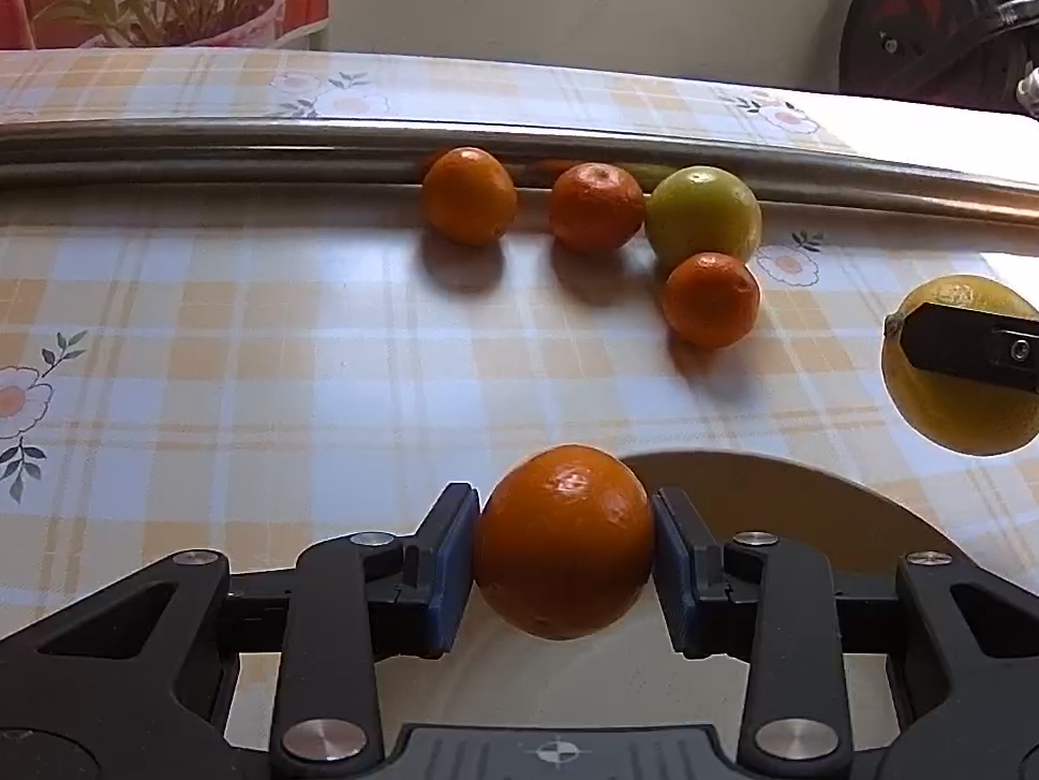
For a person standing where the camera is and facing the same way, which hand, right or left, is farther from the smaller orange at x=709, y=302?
left

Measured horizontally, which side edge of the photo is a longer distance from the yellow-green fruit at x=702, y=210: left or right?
left

